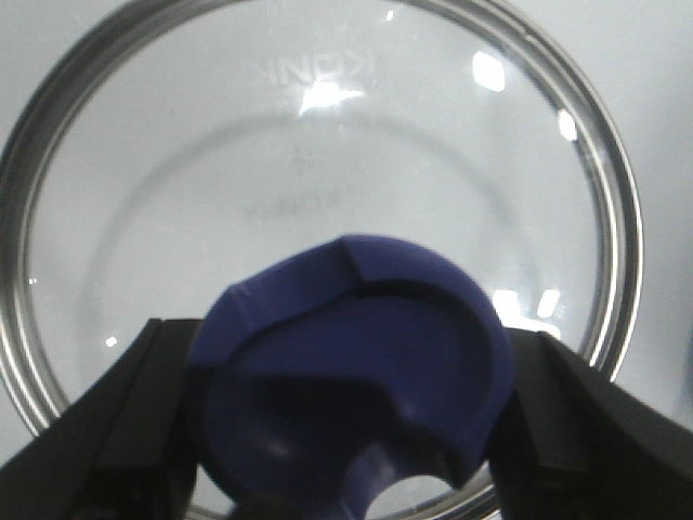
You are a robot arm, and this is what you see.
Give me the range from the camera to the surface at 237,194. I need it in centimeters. Somewhere near 19.2 cm.
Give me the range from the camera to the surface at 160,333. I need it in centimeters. Somewhere near 9.6 cm.
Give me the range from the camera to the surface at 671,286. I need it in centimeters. Somewhere near 20.7 cm.
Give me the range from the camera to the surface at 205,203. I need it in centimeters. Somewhere near 19.1 cm.
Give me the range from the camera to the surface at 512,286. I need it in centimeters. Somewhere near 20.4 cm.
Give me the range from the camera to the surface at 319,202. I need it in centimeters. Somewhere near 19.4 cm.
